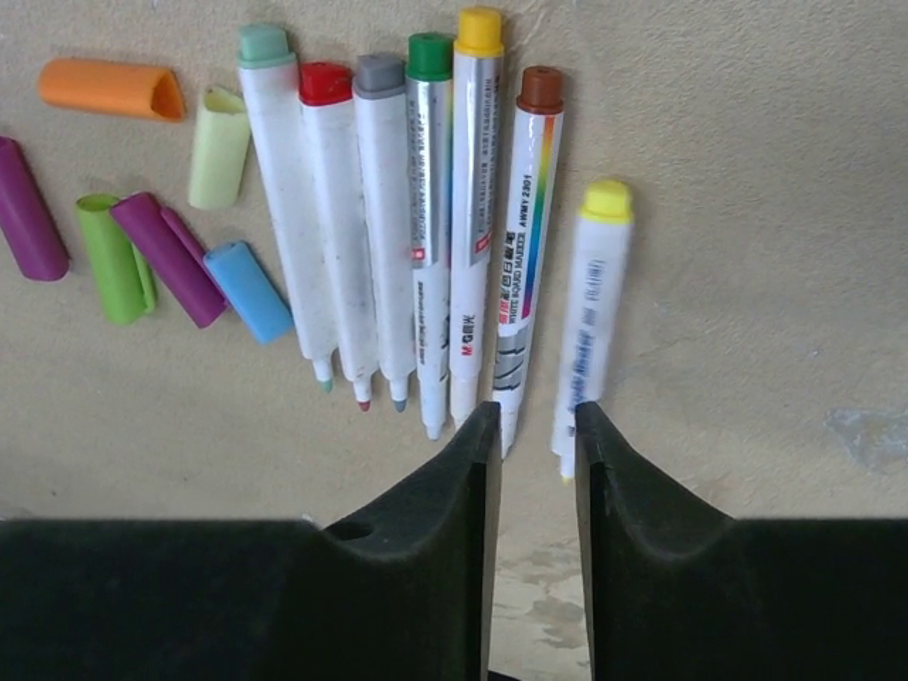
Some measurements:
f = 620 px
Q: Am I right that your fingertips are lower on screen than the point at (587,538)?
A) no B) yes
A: A
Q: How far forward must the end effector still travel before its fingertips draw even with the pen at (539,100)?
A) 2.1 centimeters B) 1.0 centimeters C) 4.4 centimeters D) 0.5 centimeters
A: C
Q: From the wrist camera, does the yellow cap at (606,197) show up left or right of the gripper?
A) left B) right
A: B
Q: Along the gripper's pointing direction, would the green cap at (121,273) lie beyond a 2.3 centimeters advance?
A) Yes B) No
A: A
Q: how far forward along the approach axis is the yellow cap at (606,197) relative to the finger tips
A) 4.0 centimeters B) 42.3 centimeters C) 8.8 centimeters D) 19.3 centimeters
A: A
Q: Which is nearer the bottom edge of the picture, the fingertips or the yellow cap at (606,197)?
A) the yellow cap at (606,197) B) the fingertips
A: B
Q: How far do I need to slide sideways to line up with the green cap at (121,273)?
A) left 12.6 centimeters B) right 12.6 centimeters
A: A
